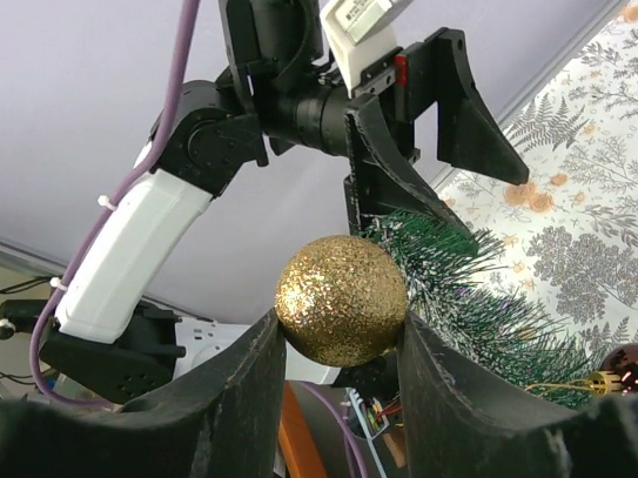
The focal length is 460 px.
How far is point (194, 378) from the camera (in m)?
0.089
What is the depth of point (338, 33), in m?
0.270
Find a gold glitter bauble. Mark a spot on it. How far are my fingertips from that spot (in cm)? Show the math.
Where the fingertips would meet: pixel (338, 322), depth ≈ 14.9 cm
Gold glitter bauble: pixel (341, 304), depth ≈ 11.8 cm
Ahead = object depth - fingertip depth = 11.8 - 14.9 = -3.1 cm
Right of the fingertips ≈ 0.1 cm
Down from the fingertips ≈ -0.9 cm
Straight-line distance = √(ahead² + right² + down²) = √((-3.1)² + 0.1² + (-0.9)²) = 3.2 cm
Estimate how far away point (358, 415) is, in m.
0.700
